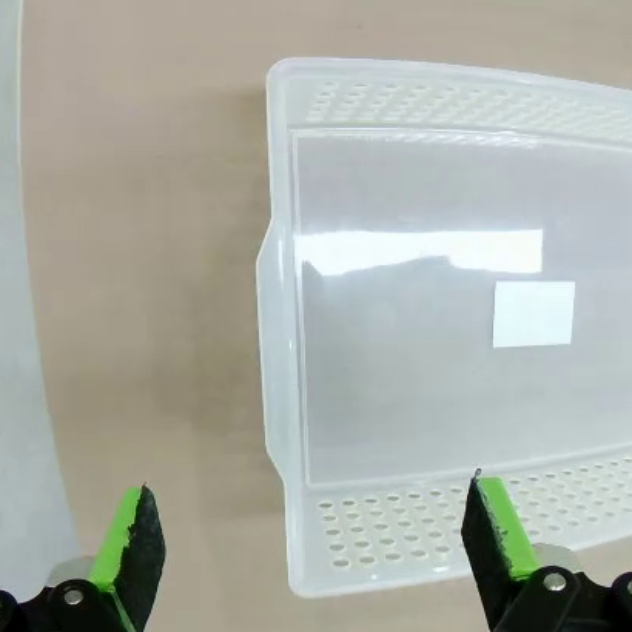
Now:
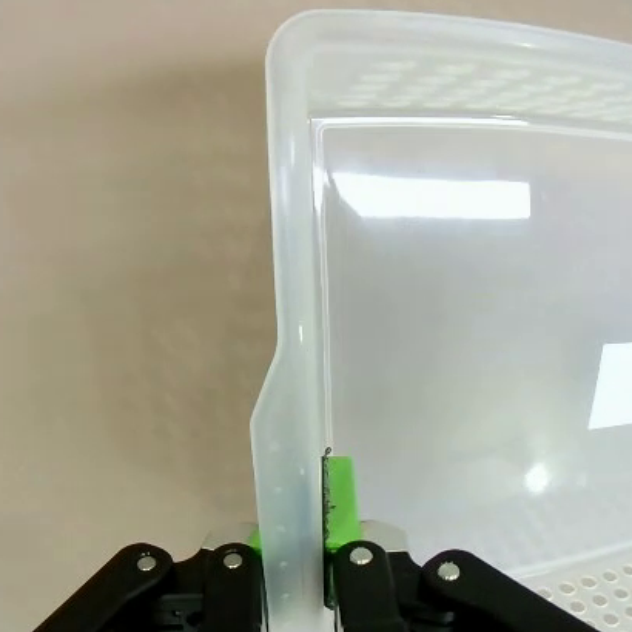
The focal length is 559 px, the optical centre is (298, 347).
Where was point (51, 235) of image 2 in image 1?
[355, 194]
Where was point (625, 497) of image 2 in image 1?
out of view
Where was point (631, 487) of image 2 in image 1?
out of view
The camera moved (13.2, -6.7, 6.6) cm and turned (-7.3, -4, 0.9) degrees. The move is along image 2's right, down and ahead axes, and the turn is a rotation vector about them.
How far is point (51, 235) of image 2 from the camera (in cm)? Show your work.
Same point in image 1: (355, 194)
Lens distortion: too large to triangulate
Depth by eye ≈ 18.3 cm
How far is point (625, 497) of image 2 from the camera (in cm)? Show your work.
Same point in image 1: out of view, so can't triangulate
Depth by eye ≈ 21.5 cm
